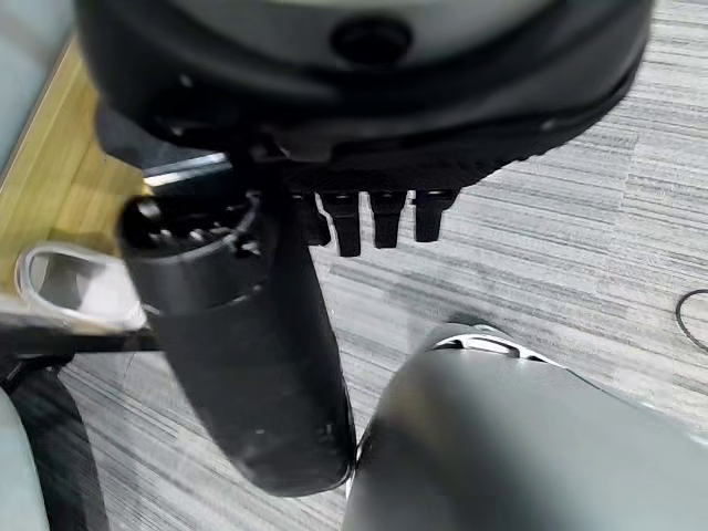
please estimate depth for pixel (149, 372)
[1] 745 mm [2] 465 mm
-> 1
What's the length of the vector from pixel (251, 344) to pixel (689, 100)?
[1] 1563 mm [2] 4935 mm [3] 2777 mm [4] 880 mm
-> 4
whether pixel (689, 100) is farther from the viewer than pixel (524, 425)
[1] Yes [2] No
-> 1
